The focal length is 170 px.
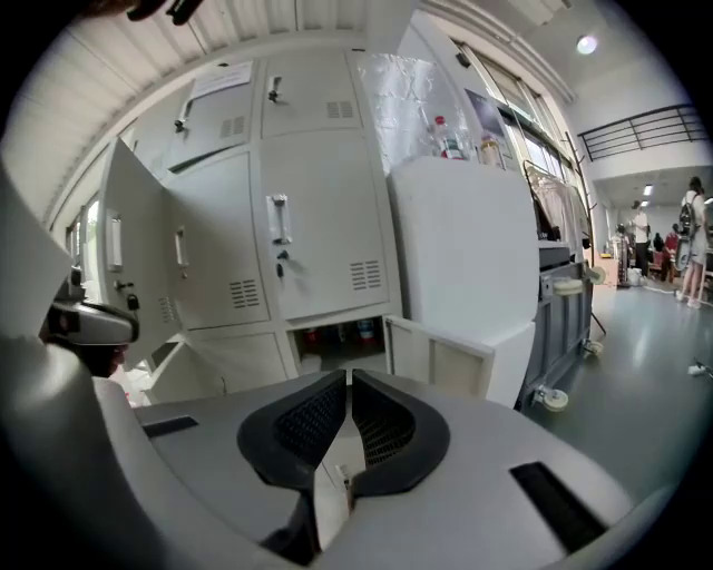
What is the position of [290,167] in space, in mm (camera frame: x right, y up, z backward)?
(-146, 279, -333)

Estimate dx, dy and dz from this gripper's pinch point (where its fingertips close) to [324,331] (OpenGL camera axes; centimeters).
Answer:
(-12.4, -15.3, -66.1)

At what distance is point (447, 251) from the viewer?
0.360 m

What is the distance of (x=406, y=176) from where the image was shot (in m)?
0.332

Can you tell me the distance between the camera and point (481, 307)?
0.392 metres

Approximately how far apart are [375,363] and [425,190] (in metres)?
0.533

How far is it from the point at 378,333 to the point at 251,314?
467mm

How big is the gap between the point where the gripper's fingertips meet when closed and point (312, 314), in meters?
0.282

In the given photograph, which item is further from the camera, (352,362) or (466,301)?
(352,362)

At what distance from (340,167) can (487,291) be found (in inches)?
19.37

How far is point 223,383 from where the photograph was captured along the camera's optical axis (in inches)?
14.98

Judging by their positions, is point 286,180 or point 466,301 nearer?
point 286,180

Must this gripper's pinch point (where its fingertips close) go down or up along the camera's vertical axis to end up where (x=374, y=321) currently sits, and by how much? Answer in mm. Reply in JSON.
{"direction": "down", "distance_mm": 81}

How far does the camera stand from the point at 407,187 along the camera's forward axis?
13.34 inches

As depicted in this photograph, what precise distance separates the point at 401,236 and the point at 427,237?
6.4 centimetres

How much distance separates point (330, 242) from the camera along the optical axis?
0.366 m

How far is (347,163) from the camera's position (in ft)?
1.149

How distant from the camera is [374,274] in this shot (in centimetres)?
39.4

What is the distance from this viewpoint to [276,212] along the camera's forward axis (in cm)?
33.6

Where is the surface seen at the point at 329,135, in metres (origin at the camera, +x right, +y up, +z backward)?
(-0.059, 0.377, -0.334)

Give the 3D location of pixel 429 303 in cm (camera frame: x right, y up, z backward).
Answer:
(17.9, -3.8, -37.5)

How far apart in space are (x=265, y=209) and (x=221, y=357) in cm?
40.3

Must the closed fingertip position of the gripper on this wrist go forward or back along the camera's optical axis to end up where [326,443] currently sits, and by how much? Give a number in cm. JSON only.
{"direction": "back", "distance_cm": 2.9}

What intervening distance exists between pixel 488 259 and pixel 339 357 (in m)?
0.586
